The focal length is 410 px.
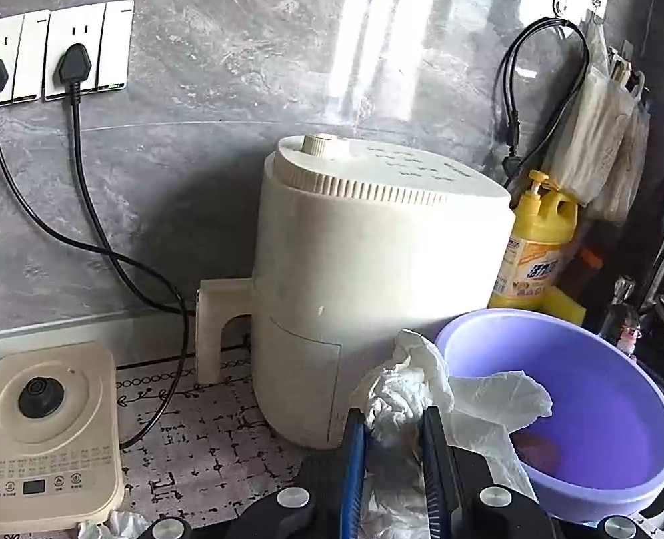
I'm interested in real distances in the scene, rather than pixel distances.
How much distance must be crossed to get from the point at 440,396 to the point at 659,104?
0.826 m

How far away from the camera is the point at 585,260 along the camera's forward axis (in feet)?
2.235

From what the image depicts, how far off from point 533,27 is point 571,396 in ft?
1.654

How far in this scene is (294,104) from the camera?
42.0 cm

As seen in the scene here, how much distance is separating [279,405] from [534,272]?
0.464 metres

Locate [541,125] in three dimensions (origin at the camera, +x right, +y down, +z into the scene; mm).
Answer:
(321, -239, 565)

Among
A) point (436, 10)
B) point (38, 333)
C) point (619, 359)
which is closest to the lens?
point (619, 359)

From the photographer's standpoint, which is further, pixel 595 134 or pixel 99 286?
pixel 595 134

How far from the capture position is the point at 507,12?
1.478ft

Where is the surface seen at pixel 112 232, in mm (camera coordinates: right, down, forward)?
(-237, -45, 396)

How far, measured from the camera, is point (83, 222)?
1.229 feet

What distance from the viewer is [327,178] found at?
258 mm

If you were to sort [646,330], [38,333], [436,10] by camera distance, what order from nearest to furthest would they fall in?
[38,333], [436,10], [646,330]

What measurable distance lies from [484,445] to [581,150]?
589 millimetres

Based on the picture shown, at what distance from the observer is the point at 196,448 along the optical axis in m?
0.346

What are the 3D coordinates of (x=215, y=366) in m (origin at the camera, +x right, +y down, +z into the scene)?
(-0.119, 0.094, 0.392)

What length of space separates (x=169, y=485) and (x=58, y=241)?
271mm

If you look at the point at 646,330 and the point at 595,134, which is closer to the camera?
the point at 595,134

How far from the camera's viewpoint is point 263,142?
0.428 meters

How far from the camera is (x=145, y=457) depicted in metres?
0.326

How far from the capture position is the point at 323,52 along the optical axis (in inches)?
15.84

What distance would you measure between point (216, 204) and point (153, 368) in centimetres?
19.8

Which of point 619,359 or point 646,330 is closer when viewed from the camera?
point 619,359
